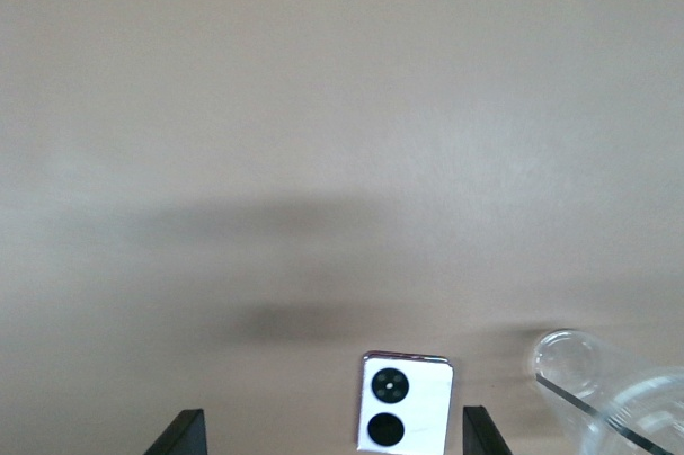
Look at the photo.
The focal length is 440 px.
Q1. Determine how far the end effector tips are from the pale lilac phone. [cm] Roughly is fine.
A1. approx. 22 cm

